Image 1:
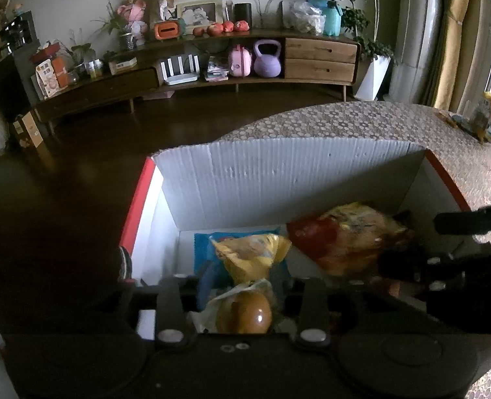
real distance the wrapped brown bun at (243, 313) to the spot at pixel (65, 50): 2.3 metres.
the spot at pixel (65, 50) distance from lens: 1.3 metres.
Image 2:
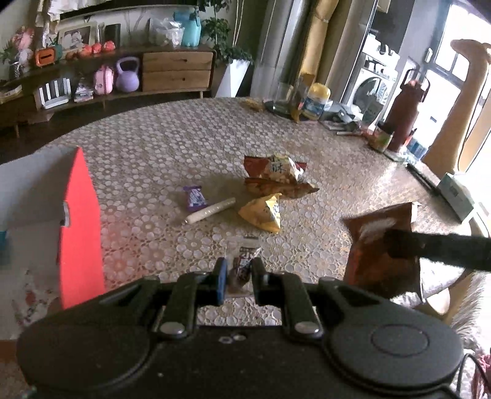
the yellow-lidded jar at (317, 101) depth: 0.6 metres.
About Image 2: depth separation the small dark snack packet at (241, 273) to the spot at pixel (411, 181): 0.4 metres.
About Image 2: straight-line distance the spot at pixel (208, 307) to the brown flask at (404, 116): 0.8 metres.
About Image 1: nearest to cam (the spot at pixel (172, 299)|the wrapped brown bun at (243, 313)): The spot at pixel (172, 299).
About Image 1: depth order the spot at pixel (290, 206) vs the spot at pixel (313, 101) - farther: The spot at pixel (313, 101).
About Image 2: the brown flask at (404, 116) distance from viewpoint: 0.6 metres.
